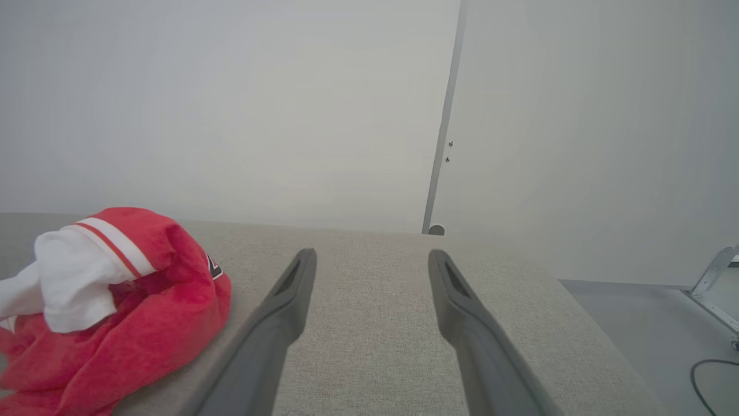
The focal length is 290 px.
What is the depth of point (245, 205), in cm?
68.4
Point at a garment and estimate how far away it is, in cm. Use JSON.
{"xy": [124, 288], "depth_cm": 22.7}
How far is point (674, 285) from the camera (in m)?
0.865
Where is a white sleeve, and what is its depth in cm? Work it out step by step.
Location: (78, 270)
Endpoints: (75, 230), (89, 327)
Span in pixels = sqrt((89 - 75)^2 + (327 - 230)^2) = 98 px
Actual span ≈ 7.1 cm
Depth = focal length * actual span / span in pixels = 290 * 7.1 / 98 = 21.0 cm
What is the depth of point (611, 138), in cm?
67.7
